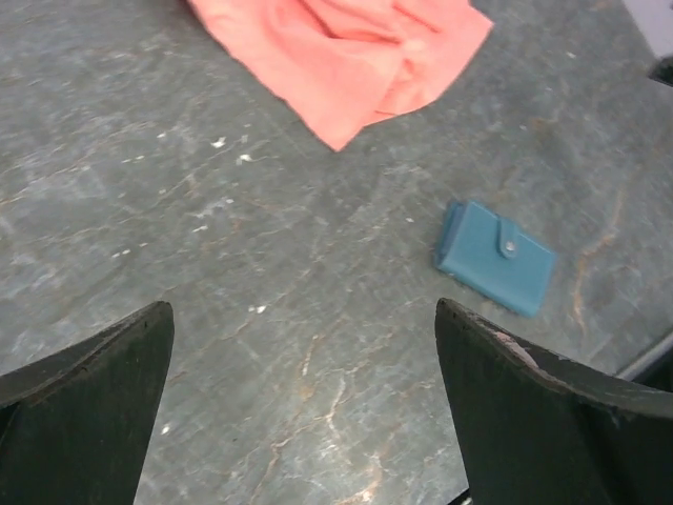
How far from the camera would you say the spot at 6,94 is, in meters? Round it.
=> I'd estimate 0.33 m.
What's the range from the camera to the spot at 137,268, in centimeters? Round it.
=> It's roughly 33 cm from the lens.
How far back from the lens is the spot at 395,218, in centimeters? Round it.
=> Roughly 42 cm from the viewpoint.
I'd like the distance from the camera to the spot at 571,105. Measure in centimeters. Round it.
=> That's 54 cm.
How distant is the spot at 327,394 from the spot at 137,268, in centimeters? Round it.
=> Around 18 cm, point to point.
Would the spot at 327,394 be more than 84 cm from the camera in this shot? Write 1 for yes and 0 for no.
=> 0
